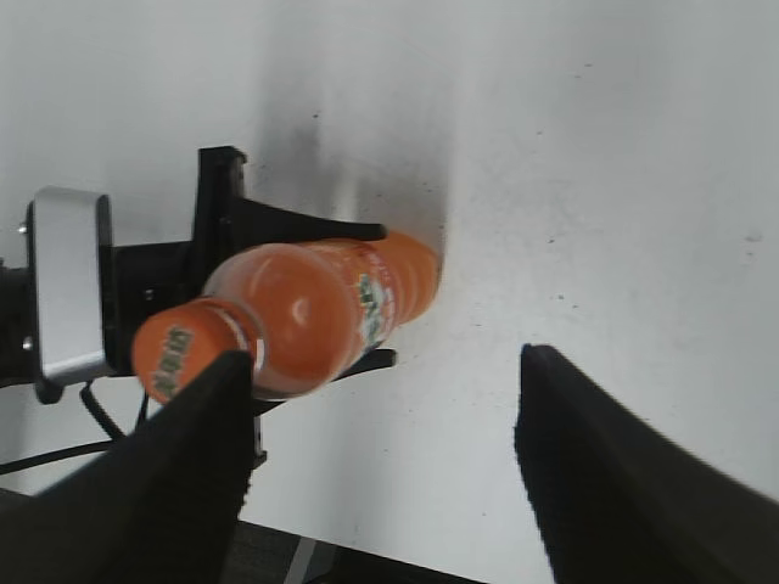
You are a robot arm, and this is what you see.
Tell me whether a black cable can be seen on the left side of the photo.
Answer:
Yes, a black cable is visible.
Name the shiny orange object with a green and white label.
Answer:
It is a bottle with an orange cap.
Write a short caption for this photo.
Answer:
An orange bottle sits between the black fingers of a robotic gripper over a pale, speckled surface.
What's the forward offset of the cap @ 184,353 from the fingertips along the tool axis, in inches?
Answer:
about 1.6 inches
